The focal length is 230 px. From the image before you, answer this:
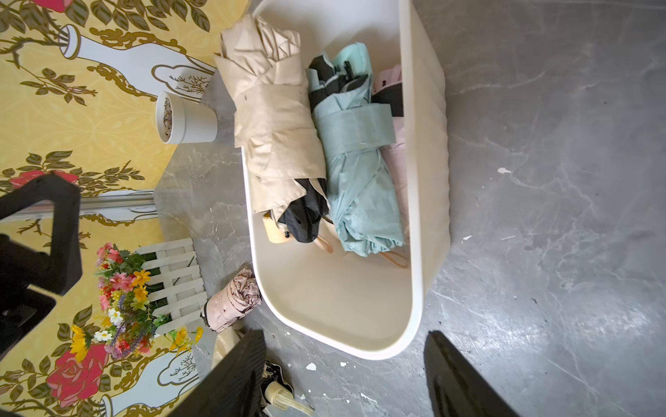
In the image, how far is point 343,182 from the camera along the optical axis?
0.191 metres

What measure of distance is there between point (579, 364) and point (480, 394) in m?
0.225

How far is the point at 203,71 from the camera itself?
0.515 meters

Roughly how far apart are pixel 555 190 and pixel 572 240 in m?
0.041

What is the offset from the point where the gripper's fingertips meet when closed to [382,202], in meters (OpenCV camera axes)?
(0.036, -0.056, 0.097)

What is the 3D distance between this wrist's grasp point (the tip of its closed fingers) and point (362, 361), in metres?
0.290

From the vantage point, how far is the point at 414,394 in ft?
0.961

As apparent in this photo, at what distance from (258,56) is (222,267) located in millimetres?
516

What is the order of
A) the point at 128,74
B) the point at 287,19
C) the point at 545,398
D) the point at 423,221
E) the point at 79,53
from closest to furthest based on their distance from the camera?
the point at 423,221 → the point at 287,19 → the point at 545,398 → the point at 79,53 → the point at 128,74

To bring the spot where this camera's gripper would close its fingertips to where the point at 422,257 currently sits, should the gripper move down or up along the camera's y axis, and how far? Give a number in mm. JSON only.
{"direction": "up", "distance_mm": 25}

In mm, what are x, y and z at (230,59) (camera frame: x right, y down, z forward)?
(-80, -104, 174)

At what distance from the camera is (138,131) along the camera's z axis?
1.939 ft

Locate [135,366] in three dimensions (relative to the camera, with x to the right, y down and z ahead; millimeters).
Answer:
(-612, 438, 702)

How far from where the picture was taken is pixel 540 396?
21.6cm

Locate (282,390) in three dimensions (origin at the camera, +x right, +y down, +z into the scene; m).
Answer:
(-0.101, 0.305, 0.423)

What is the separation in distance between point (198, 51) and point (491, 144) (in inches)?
21.81

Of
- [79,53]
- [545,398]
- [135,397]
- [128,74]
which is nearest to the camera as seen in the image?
[545,398]

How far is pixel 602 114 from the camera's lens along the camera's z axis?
6.98 inches

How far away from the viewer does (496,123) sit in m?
0.217

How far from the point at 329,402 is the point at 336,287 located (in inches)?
10.55

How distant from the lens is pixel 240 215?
0.500 metres

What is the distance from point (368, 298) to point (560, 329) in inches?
6.58

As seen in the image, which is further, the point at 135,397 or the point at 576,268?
the point at 135,397

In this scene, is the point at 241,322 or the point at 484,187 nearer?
the point at 484,187

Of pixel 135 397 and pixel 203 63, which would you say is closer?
pixel 203 63

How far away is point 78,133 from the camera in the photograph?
21.10 inches

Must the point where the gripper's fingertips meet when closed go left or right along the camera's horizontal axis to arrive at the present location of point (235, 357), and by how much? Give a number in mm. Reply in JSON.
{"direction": "left", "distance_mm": 35}
